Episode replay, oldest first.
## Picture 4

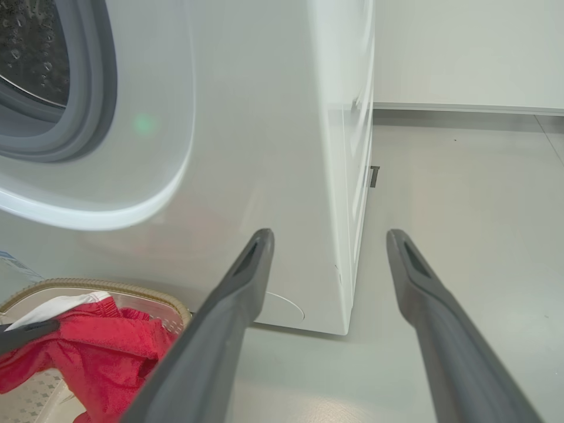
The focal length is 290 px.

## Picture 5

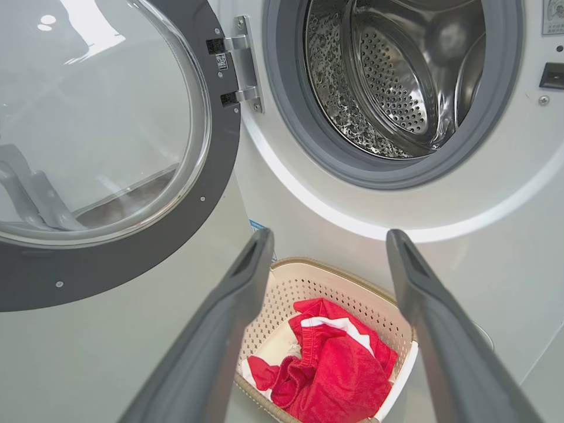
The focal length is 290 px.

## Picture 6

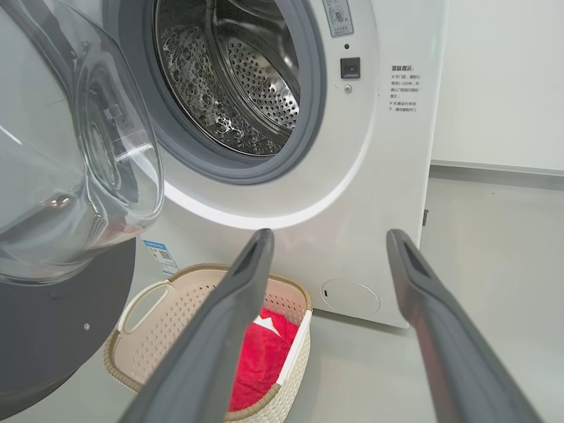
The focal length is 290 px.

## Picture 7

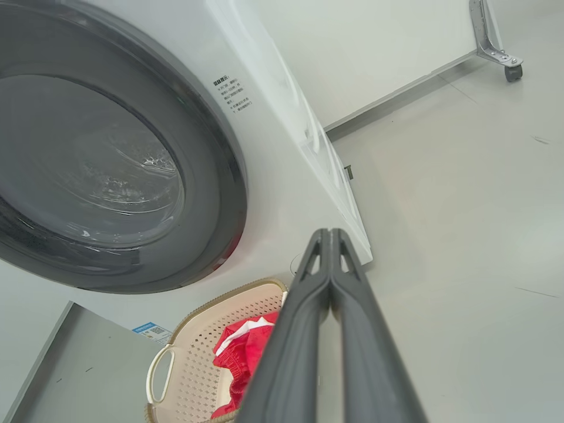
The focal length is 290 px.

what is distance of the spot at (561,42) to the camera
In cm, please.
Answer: 71.0 centimeters
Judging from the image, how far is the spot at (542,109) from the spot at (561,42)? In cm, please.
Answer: 30.3 centimeters
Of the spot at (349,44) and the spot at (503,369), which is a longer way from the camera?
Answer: the spot at (349,44)
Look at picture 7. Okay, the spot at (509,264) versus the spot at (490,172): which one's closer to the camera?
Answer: the spot at (509,264)
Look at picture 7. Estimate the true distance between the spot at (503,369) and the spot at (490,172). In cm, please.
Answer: 42.1 centimeters
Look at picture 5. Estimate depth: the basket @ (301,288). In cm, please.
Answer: 54.7 centimeters
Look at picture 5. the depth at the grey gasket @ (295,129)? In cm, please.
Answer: 44.7 centimeters
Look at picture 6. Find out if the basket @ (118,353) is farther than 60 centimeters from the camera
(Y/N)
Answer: N
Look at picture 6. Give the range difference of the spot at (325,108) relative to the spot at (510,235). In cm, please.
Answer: -33.0 centimeters
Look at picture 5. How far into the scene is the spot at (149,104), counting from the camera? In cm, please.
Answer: 37.8 centimeters
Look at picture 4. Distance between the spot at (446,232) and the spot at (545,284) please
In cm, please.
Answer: 16.7 centimeters
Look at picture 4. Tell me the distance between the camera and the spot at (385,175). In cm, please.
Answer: 64.5 centimeters
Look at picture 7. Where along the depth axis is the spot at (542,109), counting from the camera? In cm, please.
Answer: 62.4 centimeters
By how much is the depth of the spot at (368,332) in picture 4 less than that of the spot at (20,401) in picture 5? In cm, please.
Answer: 14.1 centimeters
